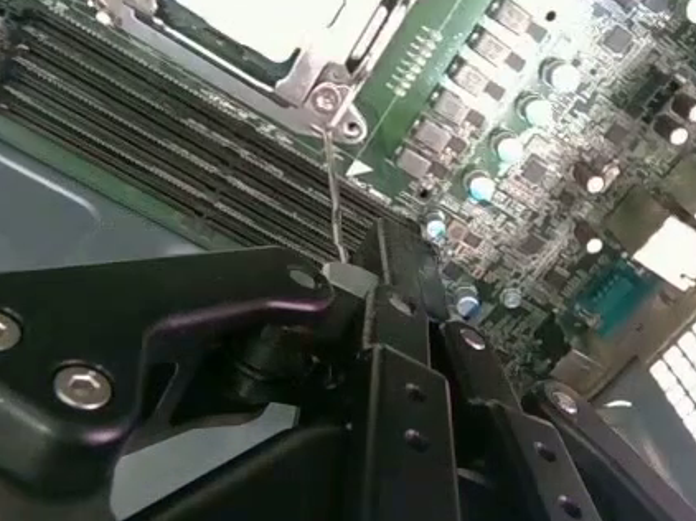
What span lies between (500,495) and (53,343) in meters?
0.06

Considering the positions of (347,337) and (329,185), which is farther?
(329,185)

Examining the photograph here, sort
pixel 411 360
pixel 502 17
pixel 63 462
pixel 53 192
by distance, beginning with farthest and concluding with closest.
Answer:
pixel 53 192, pixel 502 17, pixel 411 360, pixel 63 462

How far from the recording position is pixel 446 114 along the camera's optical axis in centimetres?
20.6

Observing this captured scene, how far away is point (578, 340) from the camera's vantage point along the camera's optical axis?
0.24 m

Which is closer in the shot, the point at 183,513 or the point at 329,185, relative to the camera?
the point at 183,513

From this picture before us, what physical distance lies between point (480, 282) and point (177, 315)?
0.551 ft

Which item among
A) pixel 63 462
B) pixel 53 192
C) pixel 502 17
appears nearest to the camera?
pixel 63 462

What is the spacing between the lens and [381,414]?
0.275 feet

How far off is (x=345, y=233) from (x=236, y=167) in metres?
0.04

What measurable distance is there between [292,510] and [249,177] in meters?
0.16

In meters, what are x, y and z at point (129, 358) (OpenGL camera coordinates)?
(-0.026, -0.012, -0.076)

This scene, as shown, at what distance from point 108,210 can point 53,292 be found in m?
0.15

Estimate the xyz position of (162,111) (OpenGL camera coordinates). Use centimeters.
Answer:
(-6.0, 4.8, -21.2)

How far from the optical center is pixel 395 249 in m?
0.15

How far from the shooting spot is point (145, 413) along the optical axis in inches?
3.62

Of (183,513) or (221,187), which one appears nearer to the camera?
(183,513)

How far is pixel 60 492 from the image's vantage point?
0.221 feet

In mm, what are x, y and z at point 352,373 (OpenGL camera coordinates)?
(1, -18, -103)

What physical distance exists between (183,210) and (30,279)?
0.15 metres

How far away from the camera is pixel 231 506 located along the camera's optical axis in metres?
0.07

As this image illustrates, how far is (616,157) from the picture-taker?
219 millimetres

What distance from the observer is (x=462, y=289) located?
0.24 meters
